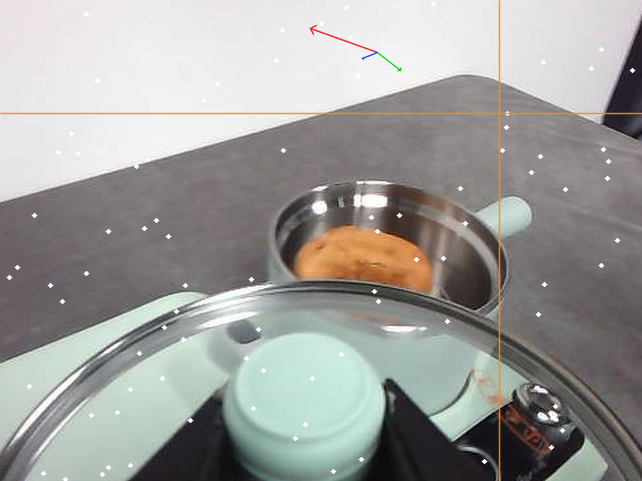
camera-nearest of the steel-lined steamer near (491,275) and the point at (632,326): steel-lined steamer near (491,275)
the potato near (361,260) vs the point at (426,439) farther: potato near (361,260)
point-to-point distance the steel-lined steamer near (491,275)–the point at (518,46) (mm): 852
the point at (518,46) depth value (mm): 1124
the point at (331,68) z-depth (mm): 845
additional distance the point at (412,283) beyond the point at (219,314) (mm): 192
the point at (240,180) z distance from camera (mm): 708
